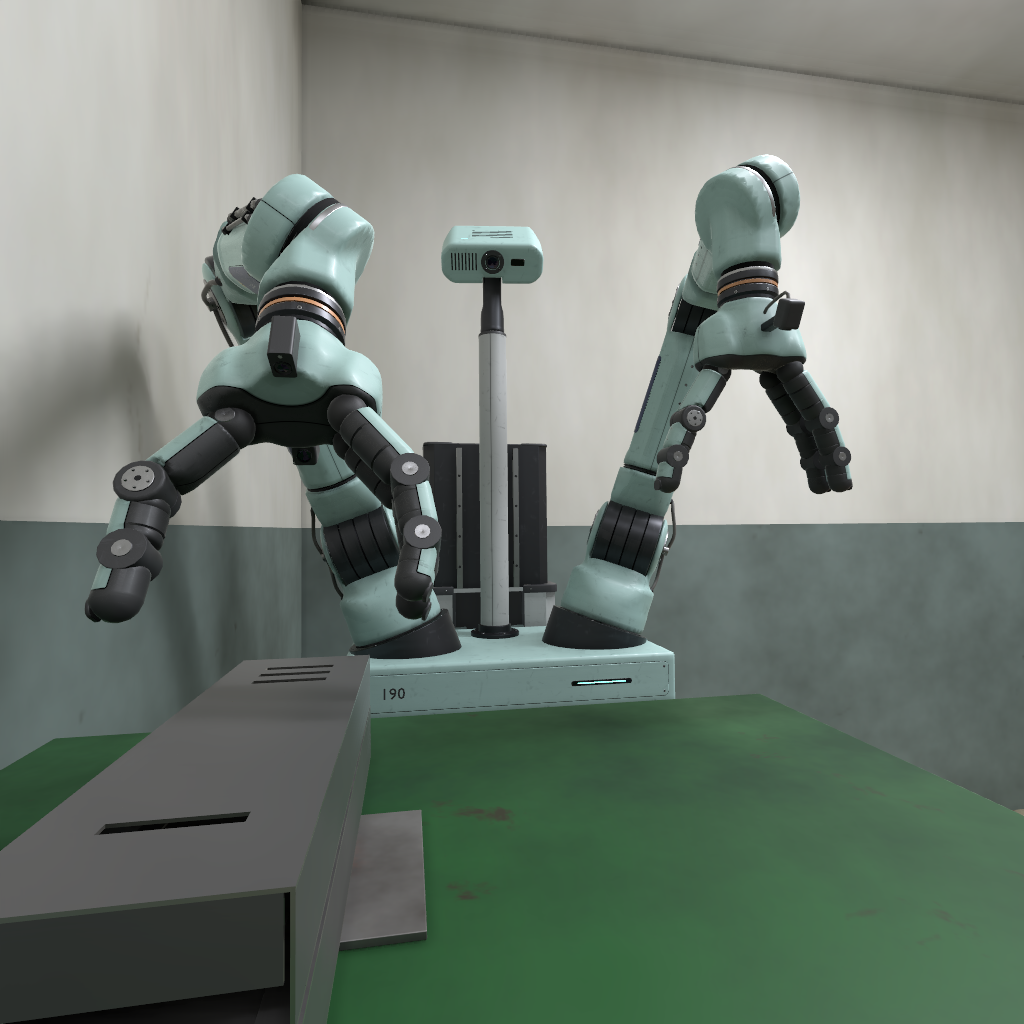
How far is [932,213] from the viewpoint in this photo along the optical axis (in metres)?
2.37

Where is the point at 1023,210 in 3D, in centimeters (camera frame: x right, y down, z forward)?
(213.3, -125.7, 245.1)

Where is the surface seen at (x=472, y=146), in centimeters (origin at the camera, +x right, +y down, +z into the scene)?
(-13.8, -127.5, 205.0)

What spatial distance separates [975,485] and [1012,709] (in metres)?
0.91

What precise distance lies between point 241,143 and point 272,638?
1.13 m

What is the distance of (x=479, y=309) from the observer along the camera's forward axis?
2036 millimetres

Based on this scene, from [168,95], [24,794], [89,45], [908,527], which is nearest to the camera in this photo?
[24,794]

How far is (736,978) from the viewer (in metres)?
0.23

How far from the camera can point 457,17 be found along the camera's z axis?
2.02m

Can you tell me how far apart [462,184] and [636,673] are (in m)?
1.83

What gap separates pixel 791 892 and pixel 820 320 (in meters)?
2.43

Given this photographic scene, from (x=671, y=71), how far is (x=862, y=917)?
2.69 meters

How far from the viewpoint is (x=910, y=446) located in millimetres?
2320

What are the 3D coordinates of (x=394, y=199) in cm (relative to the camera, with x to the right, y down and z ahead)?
(-39.9, -106.2, 199.7)

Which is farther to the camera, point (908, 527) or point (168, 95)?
point (908, 527)

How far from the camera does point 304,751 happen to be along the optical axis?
0.25 metres

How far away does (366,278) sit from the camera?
1.97 metres

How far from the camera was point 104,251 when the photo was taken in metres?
0.68

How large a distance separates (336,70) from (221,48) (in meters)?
1.06

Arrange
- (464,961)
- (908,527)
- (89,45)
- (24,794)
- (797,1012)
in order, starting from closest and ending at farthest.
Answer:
(797,1012) → (464,961) → (24,794) → (89,45) → (908,527)

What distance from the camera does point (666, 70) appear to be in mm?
2187

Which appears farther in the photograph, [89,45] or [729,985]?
[89,45]

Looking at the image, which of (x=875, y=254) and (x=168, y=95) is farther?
(x=875, y=254)
